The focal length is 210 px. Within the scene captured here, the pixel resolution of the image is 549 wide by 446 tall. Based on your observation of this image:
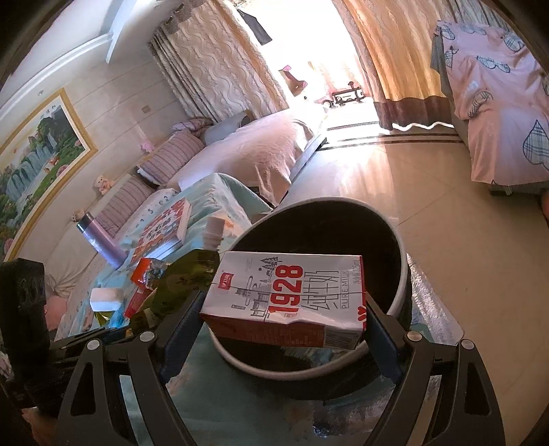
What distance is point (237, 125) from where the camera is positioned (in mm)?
1875

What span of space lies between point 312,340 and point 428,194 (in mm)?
1014

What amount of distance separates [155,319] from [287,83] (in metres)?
3.314

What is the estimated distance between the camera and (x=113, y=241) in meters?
0.498

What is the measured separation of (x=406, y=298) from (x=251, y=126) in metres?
1.843

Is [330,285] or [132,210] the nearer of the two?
[330,285]

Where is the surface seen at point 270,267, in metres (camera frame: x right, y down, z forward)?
(-0.004, 0.016, 0.110)

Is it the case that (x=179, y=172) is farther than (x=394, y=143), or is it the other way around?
(x=179, y=172)

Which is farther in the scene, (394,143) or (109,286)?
(394,143)

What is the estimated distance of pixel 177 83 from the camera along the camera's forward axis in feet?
6.286

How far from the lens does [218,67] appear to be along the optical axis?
64.01 inches

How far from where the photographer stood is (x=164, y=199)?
1.490 metres

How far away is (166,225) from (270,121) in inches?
53.11

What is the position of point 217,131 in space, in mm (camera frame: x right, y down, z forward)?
(-673, -1135, 2032)

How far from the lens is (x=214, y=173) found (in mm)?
649

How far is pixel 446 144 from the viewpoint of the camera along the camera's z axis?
979 millimetres

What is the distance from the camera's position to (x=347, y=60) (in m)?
2.036

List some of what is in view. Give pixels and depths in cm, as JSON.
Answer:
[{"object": "bin", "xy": [399, 274], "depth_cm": 14.1}]
